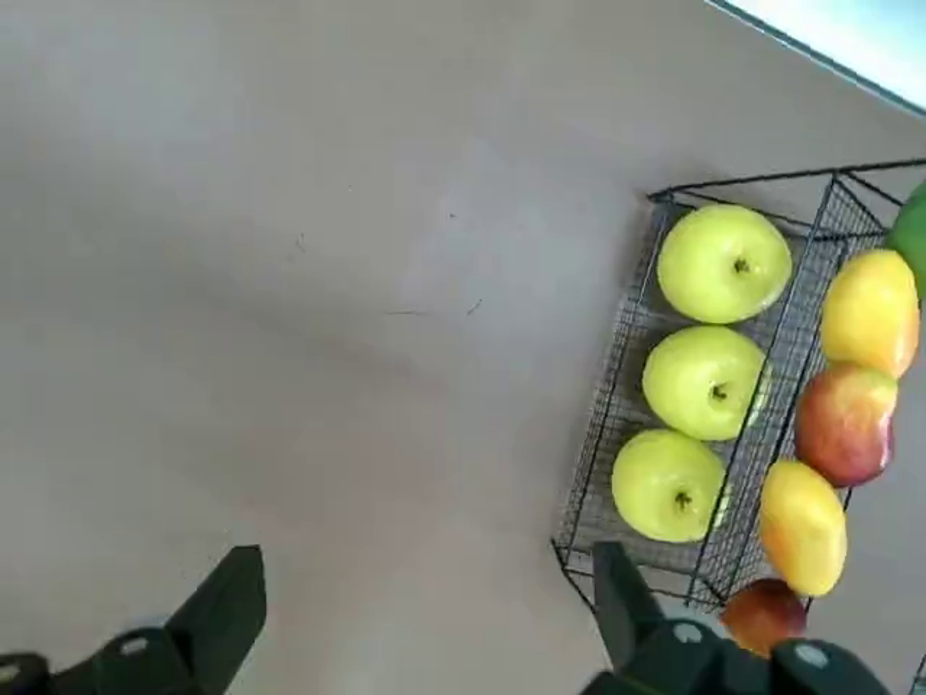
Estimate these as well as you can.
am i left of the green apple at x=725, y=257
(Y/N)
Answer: Y
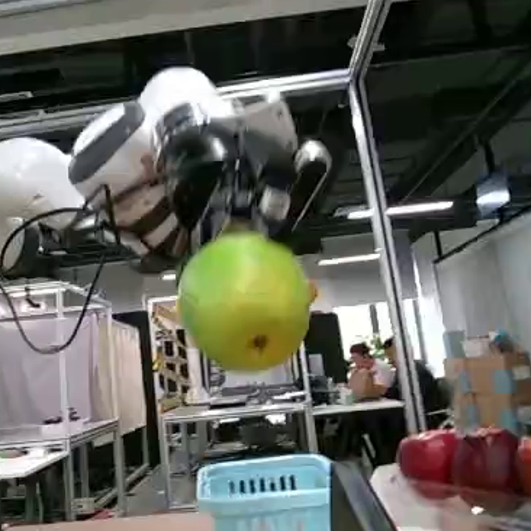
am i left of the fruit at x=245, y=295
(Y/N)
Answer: Y
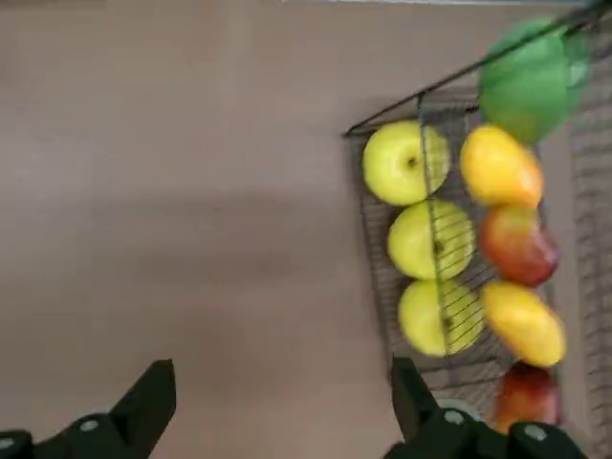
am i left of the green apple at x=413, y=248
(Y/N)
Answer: Y
